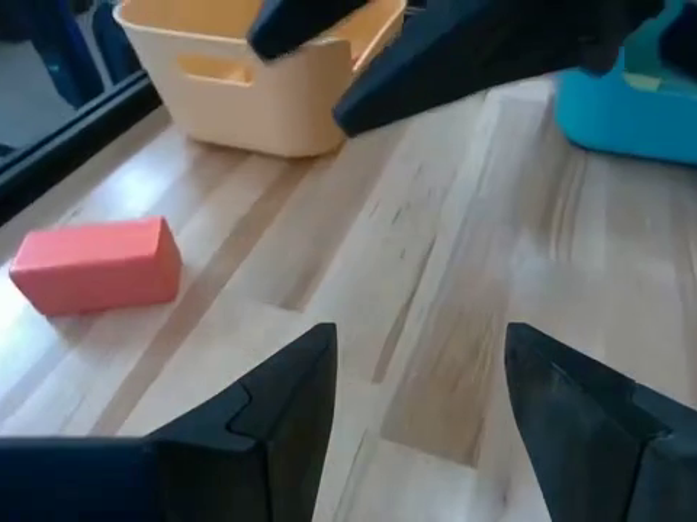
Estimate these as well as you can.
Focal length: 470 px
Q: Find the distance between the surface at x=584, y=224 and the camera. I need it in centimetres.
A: around 25.4 centimetres
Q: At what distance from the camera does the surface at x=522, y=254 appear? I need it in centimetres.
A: around 24.1 centimetres
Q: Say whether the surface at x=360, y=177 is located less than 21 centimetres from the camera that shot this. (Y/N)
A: N
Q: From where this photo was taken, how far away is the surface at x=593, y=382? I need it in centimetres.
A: around 7.2 centimetres
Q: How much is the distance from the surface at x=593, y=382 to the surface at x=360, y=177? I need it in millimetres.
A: around 233 millimetres
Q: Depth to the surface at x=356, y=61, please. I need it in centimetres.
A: around 28.7 centimetres
